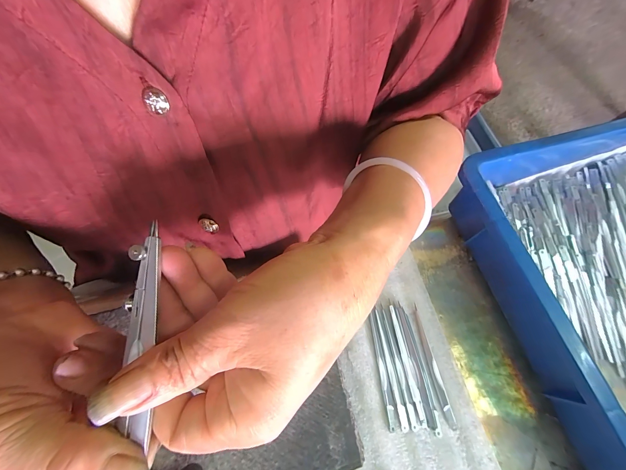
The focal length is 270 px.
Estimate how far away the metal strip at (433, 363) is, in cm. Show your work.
Endpoints: (414, 308), (454, 430)
True span ≈ 12.2 cm
Apparent span = √((454 - 414)² + (430 - 308)²) = 128 px
Distance from the camera = focal length · true span / apparent span = 270 · 12.2 / 128 = 25.7 cm
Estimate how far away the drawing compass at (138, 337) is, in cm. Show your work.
Endpoints: (151, 223), (138, 444)
True span ≈ 9.5 cm
Apparent span = √((151 - 138)² + (444 - 223)²) = 221 px
Distance from the camera = focal length · true span / apparent span = 270 · 9.5 / 221 = 11.6 cm
